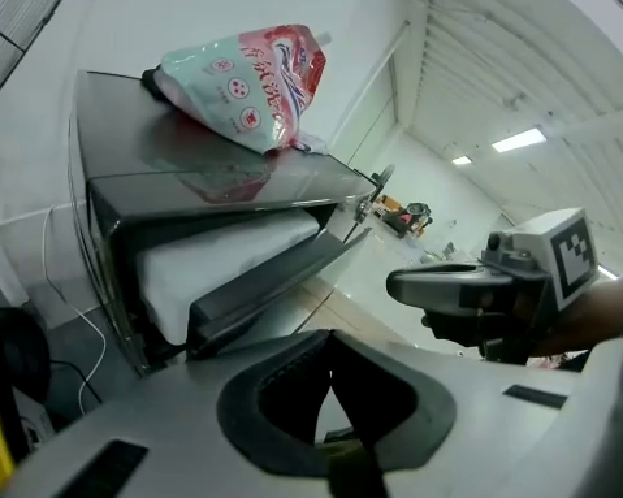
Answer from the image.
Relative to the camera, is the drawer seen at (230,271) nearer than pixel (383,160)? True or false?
True

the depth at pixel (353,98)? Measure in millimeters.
1615mm

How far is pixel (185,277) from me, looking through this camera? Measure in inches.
3.7in

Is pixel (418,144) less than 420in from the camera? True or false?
True

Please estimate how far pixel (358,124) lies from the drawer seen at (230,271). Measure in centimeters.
327.3cm

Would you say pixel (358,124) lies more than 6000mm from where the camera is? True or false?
False

